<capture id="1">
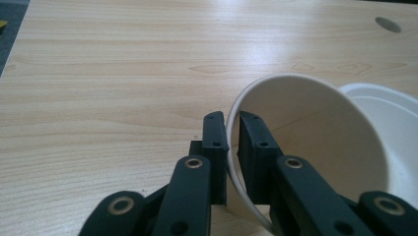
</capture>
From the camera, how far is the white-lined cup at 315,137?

Around 6.1 in

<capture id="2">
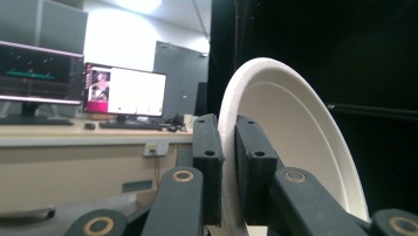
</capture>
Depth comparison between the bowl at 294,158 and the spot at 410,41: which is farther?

The spot at 410,41

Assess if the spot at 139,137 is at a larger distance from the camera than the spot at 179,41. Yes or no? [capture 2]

No

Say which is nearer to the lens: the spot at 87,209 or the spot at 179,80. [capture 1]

The spot at 87,209

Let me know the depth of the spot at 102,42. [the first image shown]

Around 8.8 in

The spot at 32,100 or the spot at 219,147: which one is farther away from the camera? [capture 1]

The spot at 32,100

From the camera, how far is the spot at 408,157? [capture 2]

Around 40.6 in

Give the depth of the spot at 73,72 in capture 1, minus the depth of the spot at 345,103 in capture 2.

-40.6 in

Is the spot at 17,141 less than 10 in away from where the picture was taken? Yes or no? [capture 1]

Yes

